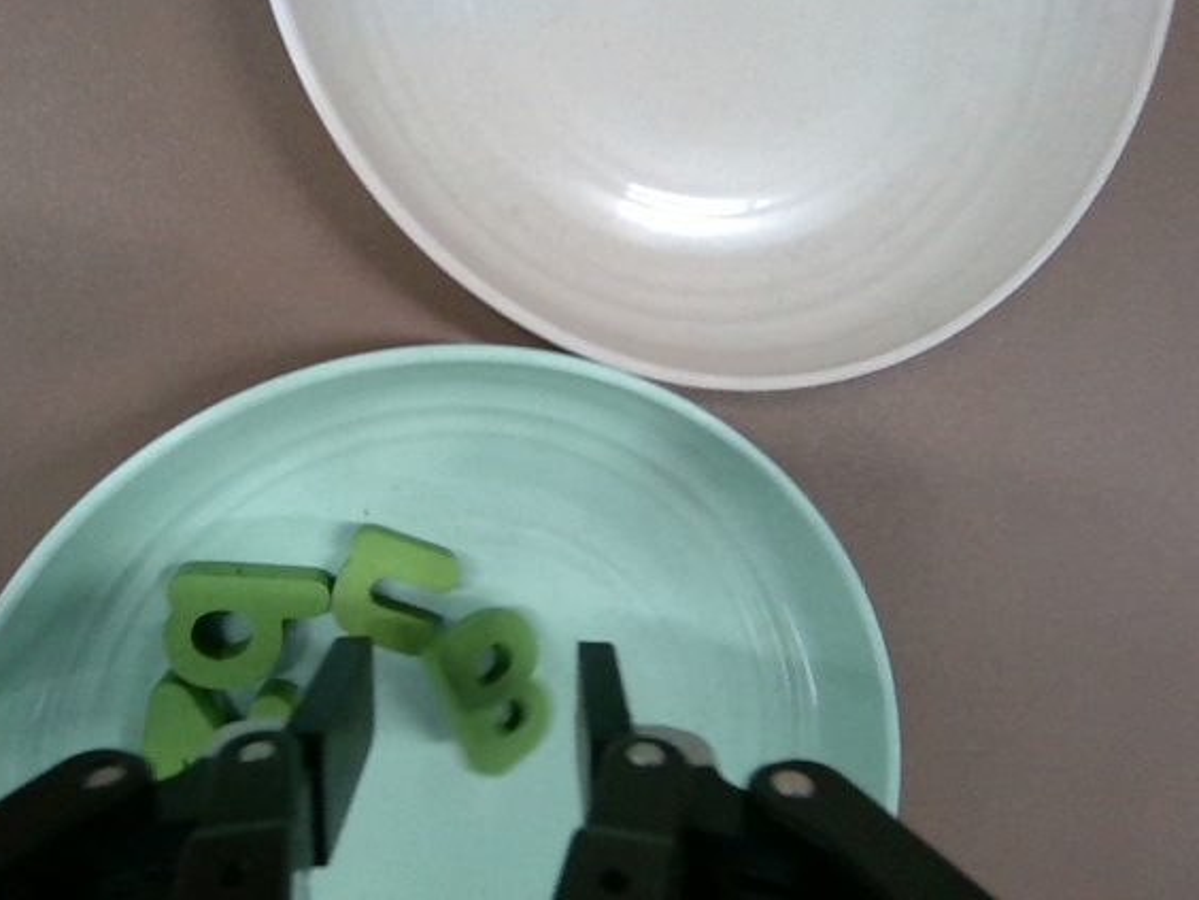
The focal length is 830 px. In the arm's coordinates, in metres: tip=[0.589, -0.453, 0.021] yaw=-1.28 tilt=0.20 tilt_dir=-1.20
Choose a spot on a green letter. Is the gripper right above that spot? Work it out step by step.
Green letter: at (487, 684)
Going straight down, the gripper lands at: (473, 710)
Error right in the picture ≈ 0.002 m
Error up in the picture ≈ 0.009 m
Picture right, in the arm's axes = (cos(yaw), sin(yaw)) = (cos(-1.28), sin(-1.28)) = (0.287, -0.958)
Picture up, in the arm's axes = (-sin(yaw), cos(yaw)) = (0.958, 0.287)
Move = error right × picture right + error up × picture up = 0.002 × (0.287, -0.958) + 0.009 × (0.958, 0.287) = (0.009, 0.001) m
Target = tip + move = (0.589, -0.453) + (0.009, 0.001) = (0.598, -0.452) m
Distance to move = √(0.009² + 0.001²) = 0.009 m
Lined up (within 0.02 m)? 0.009 < 0.02, so yes
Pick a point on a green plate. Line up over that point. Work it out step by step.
Green plate: at (689, 515)
Going straight down, the gripper lands at: (473, 710)
Error right in the picture ≈ 0.052 m
Error up in the picture ≈ 0.034 m
Picture right, in the arm's axes = (cos(yaw), sin(yaw)) = (cos(-1.28), sin(-1.28)) = (0.287, -0.958)
Picture up, in the arm's axes = (-sin(yaw), cos(yaw)) = (0.958, 0.287)
Move = error right × picture right + error up × picture up = 0.052 × (0.287, -0.958) + 0.034 × (0.958, 0.287) = (0.047, -0.040) m
Target = tip + move = (0.589, -0.453) + (0.047, -0.040) = (0.636, -0.493) m
Distance to move = √(0.047² + (-0.040)²) = 0.062 m
Lined up before moving (within 0.02 m)? 0.062 ≥ 0.02, so no
